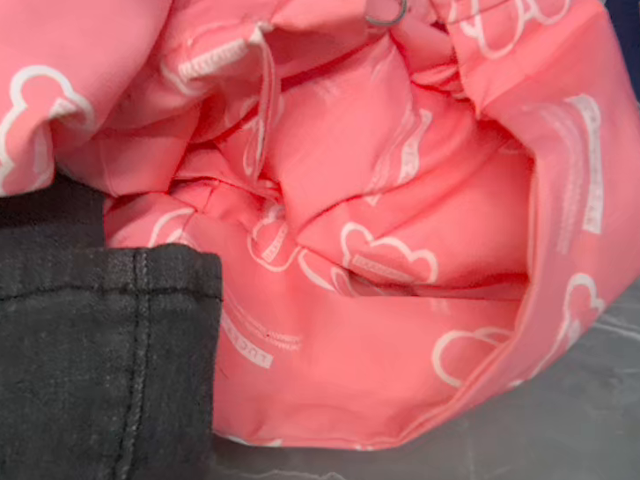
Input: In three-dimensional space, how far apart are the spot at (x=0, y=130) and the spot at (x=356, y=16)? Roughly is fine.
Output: 90 mm
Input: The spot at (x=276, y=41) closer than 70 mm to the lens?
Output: Nope
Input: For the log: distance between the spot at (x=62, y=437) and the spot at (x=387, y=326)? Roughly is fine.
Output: 97 mm
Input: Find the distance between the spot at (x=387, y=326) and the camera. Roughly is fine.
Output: 179 mm
